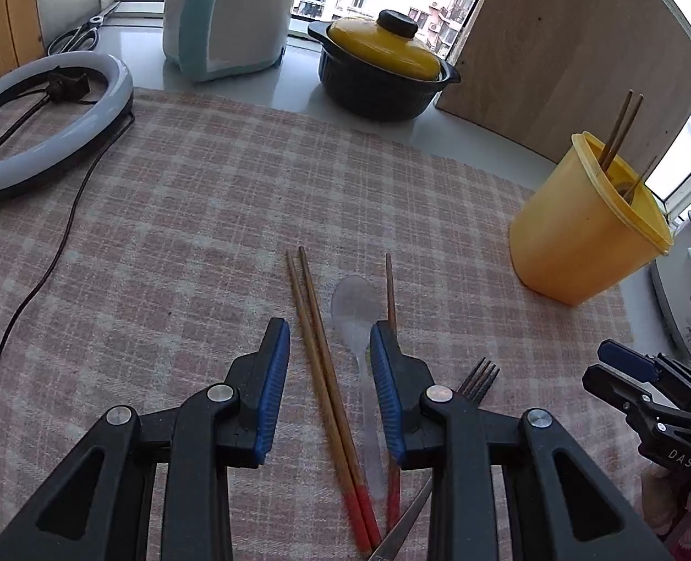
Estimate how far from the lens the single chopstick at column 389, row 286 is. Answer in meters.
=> 0.263 m
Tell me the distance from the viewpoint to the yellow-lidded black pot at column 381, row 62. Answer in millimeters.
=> 304 mm
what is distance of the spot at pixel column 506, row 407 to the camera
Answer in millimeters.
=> 243 mm
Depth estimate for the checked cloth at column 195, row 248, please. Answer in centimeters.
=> 22.8 cm
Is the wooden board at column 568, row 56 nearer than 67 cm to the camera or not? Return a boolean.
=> true
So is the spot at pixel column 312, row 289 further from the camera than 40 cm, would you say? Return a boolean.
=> false
